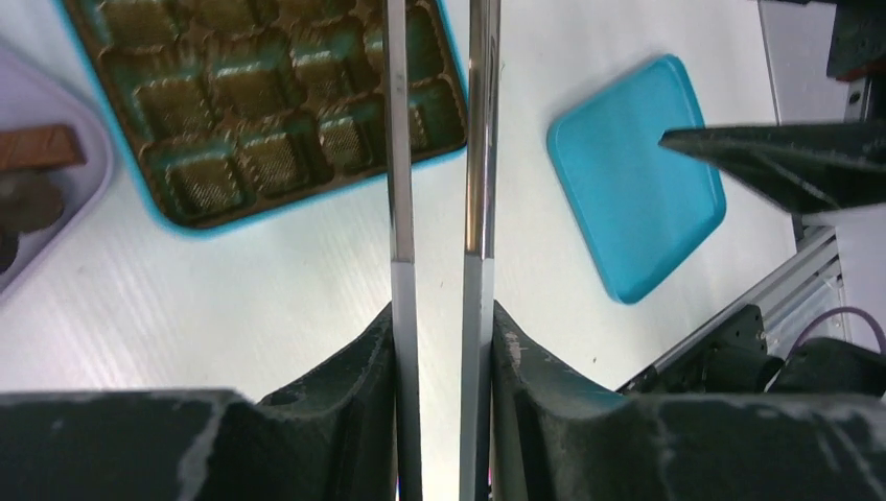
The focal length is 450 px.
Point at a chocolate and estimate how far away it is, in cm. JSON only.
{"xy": [41, 146], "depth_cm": 21.3}
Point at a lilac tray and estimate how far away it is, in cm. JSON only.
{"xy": [38, 103], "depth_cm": 22.2}
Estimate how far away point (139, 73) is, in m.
0.21
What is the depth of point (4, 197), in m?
0.20
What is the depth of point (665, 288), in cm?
45.4
